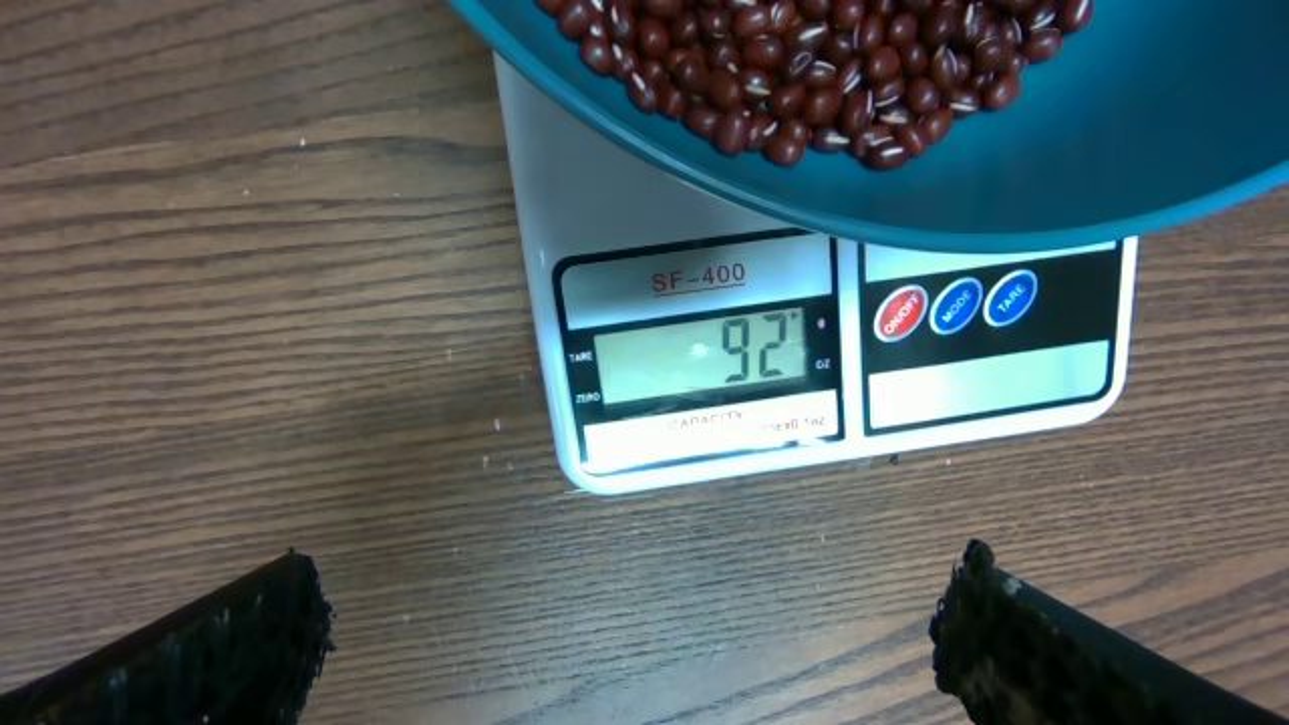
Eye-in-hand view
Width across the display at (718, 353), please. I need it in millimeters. 18 millimeters wide.
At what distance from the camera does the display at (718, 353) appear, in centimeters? That's 16.2 centimeters.
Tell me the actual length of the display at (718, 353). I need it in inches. That's around 2.0 inches.
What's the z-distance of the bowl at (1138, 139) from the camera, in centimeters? Approximately 10.2 centimeters.
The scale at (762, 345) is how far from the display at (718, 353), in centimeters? 1.1 centimeters or so.
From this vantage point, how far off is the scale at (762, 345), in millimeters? It's about 163 millimeters away.
